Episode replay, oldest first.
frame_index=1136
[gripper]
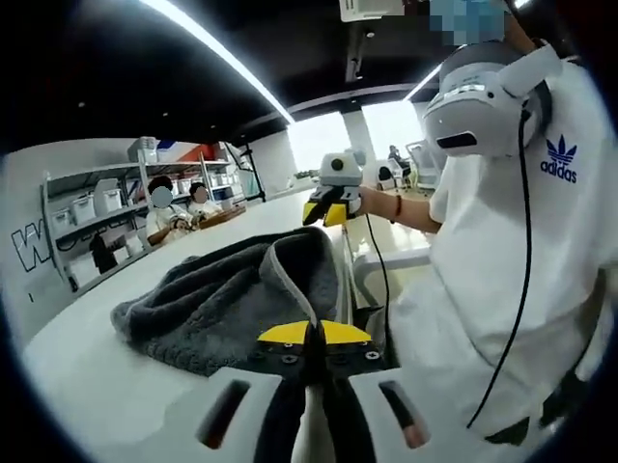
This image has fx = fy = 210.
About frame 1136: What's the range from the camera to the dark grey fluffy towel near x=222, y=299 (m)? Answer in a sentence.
The distance from the camera to the dark grey fluffy towel near x=222, y=299 comes out to 0.19 metres.
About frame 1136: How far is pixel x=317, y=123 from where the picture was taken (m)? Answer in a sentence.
The distance from the camera to pixel x=317, y=123 is 5.50 metres.
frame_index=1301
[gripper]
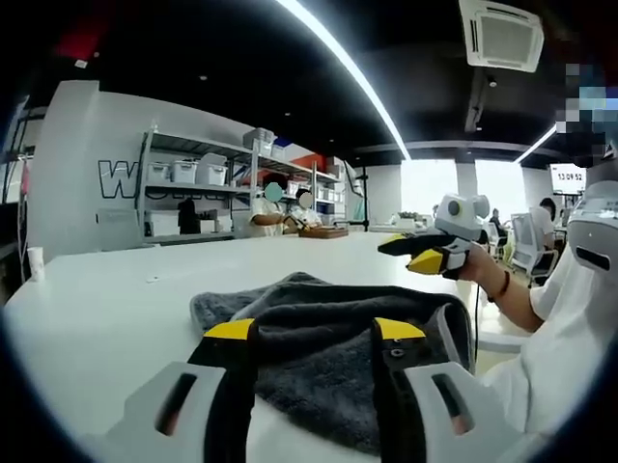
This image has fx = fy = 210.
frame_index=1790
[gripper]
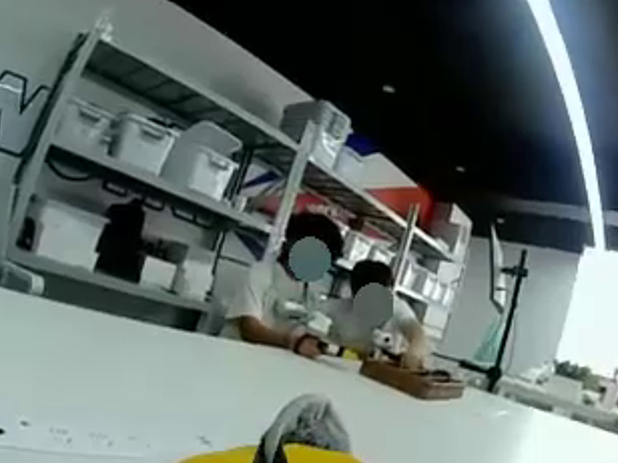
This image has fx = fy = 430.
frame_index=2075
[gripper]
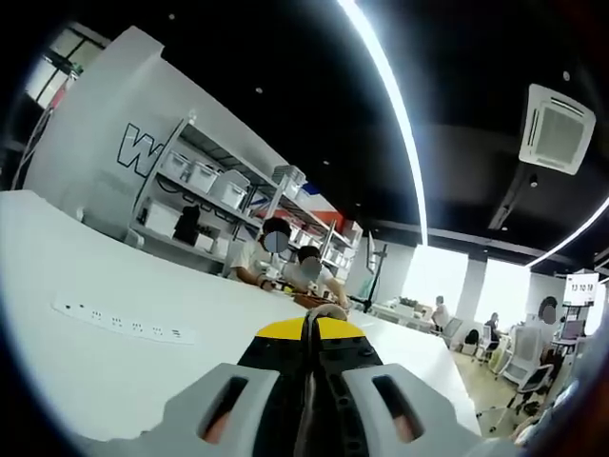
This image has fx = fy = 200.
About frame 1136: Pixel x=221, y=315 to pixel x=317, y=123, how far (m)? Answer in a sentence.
The direct distance between pixel x=221, y=315 and pixel x=317, y=123 works out to 6.27 metres.
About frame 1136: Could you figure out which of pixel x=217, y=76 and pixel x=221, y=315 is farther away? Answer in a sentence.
Between pixel x=217, y=76 and pixel x=221, y=315, the object deeper in the scene is pixel x=217, y=76.
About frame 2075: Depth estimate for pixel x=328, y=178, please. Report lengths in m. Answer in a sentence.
Pixel x=328, y=178 appears at a camera distance of 3.78 metres.
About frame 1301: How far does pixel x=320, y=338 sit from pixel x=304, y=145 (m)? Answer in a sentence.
A straight line from pixel x=304, y=145 to pixel x=320, y=338 would be 4.77 metres long.
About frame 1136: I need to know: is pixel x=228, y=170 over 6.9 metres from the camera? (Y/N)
N.
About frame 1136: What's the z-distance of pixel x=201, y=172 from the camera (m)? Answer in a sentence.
Pixel x=201, y=172 sits 3.55 metres from the camera.
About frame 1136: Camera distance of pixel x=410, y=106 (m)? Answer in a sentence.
Pixel x=410, y=106 lies at roughly 4.91 metres from the camera.
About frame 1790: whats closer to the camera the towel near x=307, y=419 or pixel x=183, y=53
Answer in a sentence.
Comparing the towel near x=307, y=419 and pixel x=183, y=53, the smaller distance from the camera belongs to the towel near x=307, y=419.
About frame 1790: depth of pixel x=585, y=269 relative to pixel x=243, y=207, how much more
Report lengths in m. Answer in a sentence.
The additional distance from the camera to pixel x=585, y=269, beyond pixel x=243, y=207, is 2.13 metres.
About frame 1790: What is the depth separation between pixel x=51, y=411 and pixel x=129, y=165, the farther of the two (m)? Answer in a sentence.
The depth gap between pixel x=51, y=411 and the farther pixel x=129, y=165 is 1.54 metres.
